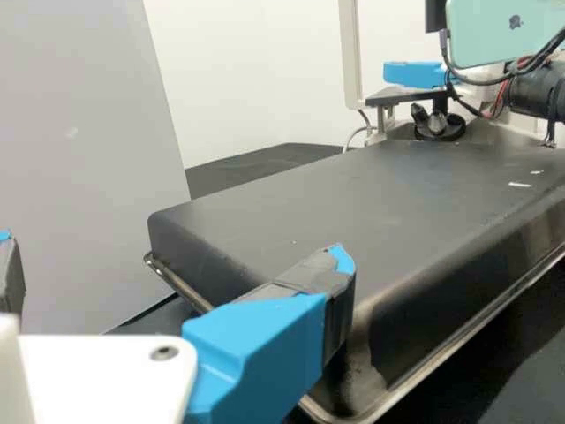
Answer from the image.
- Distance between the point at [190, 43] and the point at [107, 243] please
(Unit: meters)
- 0.855 meters
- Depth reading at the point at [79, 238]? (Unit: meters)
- 0.343 meters
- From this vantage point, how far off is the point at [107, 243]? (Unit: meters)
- 0.360 meters
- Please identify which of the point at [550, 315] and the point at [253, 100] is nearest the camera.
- The point at [550, 315]
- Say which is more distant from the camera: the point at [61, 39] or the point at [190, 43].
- The point at [190, 43]
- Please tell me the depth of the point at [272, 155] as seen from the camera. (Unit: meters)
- 1.108 meters
